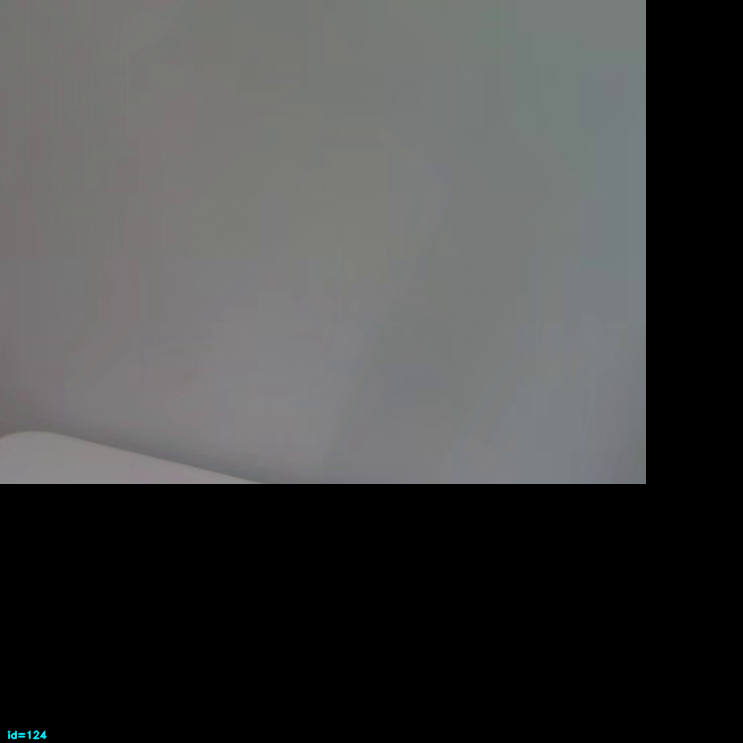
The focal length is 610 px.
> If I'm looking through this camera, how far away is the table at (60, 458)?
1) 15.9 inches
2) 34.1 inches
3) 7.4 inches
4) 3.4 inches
1
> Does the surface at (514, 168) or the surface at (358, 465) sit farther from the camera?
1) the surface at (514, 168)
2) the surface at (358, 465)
2
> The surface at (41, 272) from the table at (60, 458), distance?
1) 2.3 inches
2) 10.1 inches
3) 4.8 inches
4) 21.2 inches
3
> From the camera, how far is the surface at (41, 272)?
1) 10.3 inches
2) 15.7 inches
2
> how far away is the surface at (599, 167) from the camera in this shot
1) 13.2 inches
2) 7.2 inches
1
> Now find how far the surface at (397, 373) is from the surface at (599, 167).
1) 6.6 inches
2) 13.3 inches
1
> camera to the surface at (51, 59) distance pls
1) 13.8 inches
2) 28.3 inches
1
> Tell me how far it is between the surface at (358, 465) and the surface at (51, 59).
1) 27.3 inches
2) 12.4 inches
2
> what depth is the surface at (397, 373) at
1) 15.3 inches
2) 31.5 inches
1
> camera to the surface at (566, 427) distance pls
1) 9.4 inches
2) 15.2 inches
2
